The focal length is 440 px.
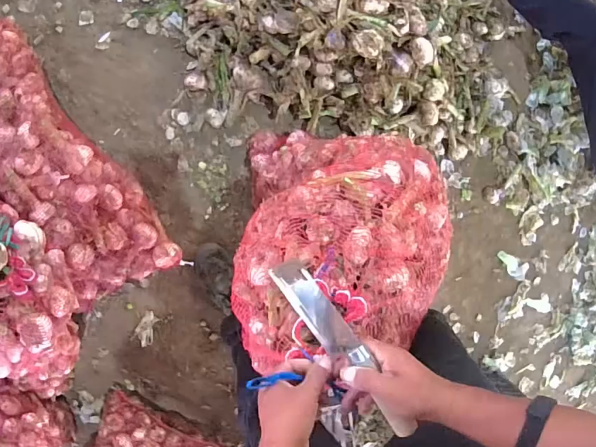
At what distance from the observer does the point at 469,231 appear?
1.231 metres

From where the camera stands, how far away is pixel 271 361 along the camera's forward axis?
0.613 m

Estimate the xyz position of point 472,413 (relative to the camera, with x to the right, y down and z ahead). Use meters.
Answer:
(0.181, 0.189, 0.388)

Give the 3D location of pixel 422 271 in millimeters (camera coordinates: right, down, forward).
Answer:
(186, 70, 629)

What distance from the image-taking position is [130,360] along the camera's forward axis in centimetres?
110.9

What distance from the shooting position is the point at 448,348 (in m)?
0.700

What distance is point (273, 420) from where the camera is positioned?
16.80 inches

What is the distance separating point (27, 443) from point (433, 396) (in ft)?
2.910

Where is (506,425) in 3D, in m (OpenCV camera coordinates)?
(0.212, 0.195, 0.364)

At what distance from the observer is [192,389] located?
45.48 inches

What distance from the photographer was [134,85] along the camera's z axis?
97.6 centimetres

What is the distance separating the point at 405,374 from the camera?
43.2 cm

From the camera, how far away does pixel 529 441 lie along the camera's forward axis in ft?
1.128
